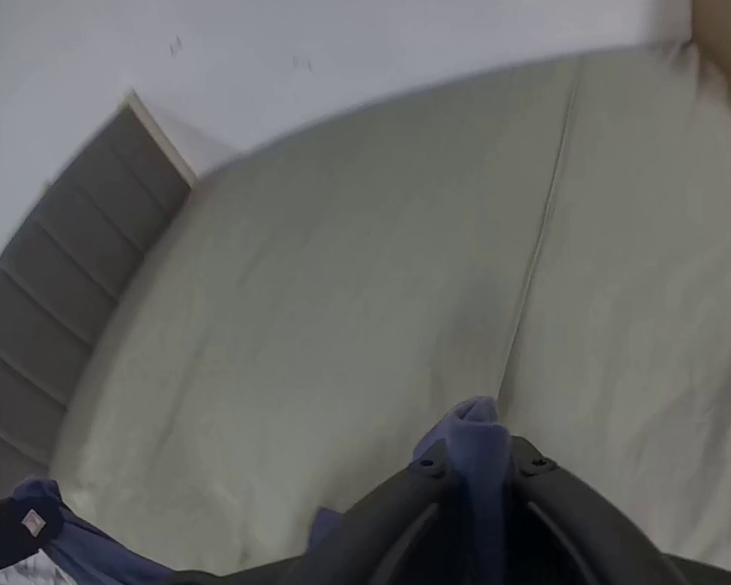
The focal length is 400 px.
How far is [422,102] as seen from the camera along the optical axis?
31.49 inches

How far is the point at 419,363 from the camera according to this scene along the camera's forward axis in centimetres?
40.8

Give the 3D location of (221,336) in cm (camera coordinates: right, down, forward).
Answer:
(-22.7, 6.8, 60.9)

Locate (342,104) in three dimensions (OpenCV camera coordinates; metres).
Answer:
(-0.078, -0.477, 0.968)

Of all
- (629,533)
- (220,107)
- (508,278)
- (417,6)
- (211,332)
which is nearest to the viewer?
(629,533)

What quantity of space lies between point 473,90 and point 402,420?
0.671 m

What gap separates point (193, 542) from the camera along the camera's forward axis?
1.347 ft

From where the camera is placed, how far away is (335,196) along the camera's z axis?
2.279ft

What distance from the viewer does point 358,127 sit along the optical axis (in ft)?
2.808

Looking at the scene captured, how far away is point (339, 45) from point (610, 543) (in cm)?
101.1

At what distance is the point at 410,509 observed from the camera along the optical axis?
0.077m

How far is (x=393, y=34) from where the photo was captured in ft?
2.583

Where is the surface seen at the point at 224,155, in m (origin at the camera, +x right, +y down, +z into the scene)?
(-0.463, -0.415, 1.194)

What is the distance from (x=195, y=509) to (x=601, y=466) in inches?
18.04

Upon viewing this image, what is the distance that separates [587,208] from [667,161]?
0.144 m

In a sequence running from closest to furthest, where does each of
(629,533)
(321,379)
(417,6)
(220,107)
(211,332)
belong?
(629,533), (321,379), (211,332), (417,6), (220,107)

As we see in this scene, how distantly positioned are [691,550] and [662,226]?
13.17 inches

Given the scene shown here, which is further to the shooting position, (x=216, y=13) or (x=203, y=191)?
(x=203, y=191)

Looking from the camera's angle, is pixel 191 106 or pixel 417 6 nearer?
pixel 417 6

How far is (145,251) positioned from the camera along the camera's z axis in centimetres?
107.4

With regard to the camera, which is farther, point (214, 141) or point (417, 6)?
point (214, 141)

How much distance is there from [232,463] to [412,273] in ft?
1.057

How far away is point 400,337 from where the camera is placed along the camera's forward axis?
441 mm
